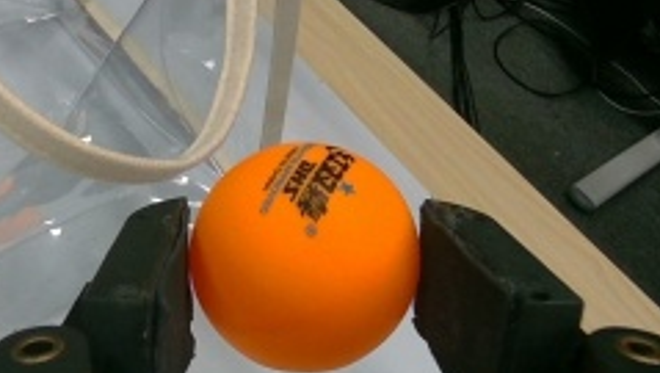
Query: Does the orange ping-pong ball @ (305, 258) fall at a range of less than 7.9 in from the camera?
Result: Yes.
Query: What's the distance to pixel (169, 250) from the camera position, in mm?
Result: Looks like 81 mm.
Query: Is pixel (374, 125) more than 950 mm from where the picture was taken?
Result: No.
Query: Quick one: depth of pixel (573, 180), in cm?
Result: 141.9 cm.
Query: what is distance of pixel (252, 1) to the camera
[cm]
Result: Roughly 17.6 cm from the viewpoint.
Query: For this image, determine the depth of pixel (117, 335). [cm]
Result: About 6.7 cm from the camera.
